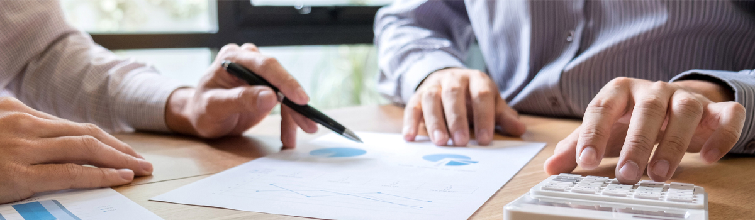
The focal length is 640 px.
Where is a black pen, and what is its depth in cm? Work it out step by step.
Position in the image: (288, 102)
Edge pixels: (223, 61), (361, 141)
Span in pixels = sqrt((361 - 223)**2 + (141 - 61)**2) = 160 px
Real span ~ 14.6 cm
Distance = focal length * real span / span in pixels = 640 * 14.6 / 160 = 58.4 cm
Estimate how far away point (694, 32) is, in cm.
67.7
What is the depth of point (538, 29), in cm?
80.9
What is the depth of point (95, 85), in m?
0.701
